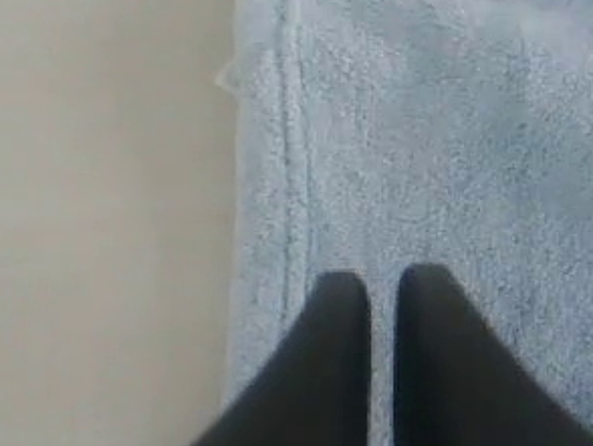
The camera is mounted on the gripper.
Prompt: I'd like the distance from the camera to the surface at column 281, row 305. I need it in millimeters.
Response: 301

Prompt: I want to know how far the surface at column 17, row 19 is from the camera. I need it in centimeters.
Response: 36.2

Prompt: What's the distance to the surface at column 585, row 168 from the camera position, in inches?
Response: 11.3

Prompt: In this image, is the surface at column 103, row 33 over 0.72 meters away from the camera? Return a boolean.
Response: False

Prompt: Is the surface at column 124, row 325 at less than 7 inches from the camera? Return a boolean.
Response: False

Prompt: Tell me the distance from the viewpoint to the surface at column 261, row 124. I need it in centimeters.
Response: 31.4

